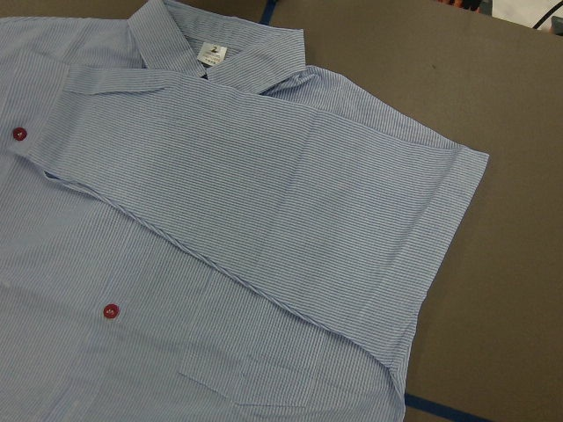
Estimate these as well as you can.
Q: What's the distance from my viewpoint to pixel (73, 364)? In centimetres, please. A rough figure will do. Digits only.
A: 35
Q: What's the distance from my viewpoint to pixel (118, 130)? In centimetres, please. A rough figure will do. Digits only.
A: 40
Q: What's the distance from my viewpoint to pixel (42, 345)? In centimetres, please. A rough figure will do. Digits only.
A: 35
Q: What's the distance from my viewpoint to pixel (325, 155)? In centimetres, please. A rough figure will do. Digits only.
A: 39
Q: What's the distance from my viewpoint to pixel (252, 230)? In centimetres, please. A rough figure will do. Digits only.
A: 38
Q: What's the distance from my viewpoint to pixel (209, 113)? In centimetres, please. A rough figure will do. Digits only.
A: 40
